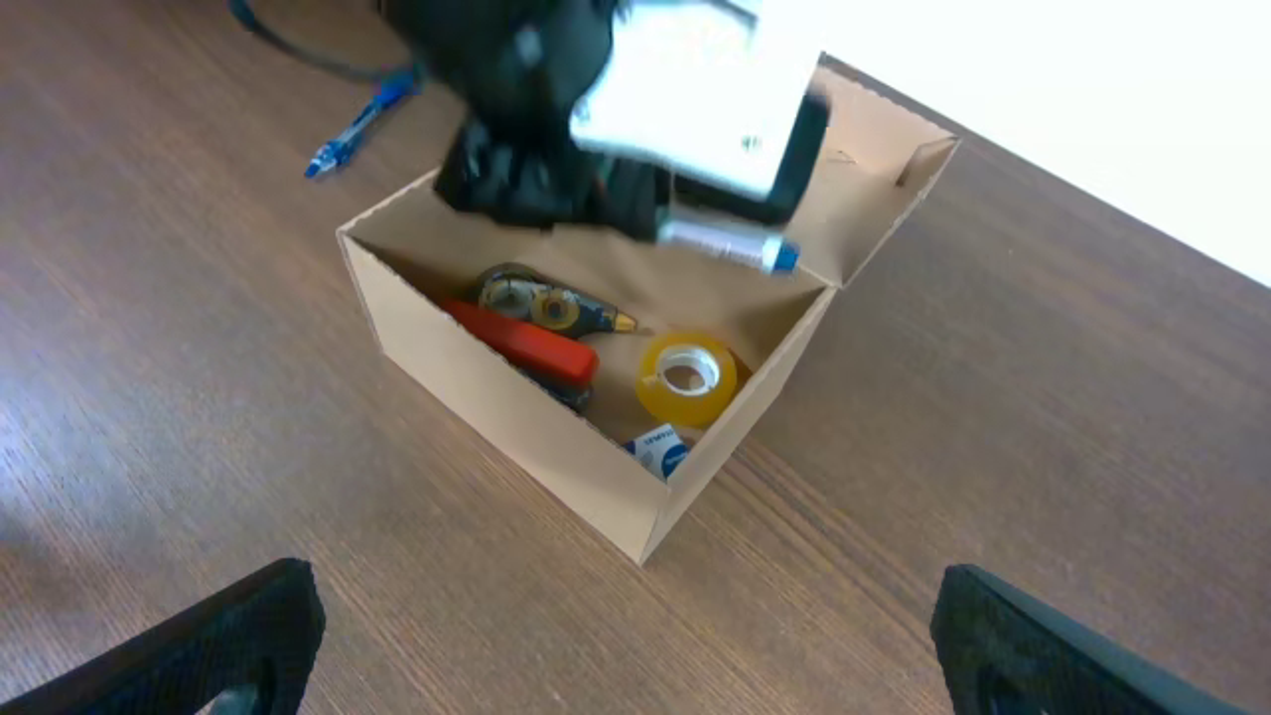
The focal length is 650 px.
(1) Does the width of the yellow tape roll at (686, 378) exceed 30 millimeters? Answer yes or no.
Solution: Yes
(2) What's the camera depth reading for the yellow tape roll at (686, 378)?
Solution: About 379 millimeters
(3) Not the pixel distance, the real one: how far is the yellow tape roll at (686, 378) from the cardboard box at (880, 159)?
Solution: About 174 millimeters
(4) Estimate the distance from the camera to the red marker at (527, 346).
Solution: About 338 millimeters
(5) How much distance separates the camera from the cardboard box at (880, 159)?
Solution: About 382 millimeters
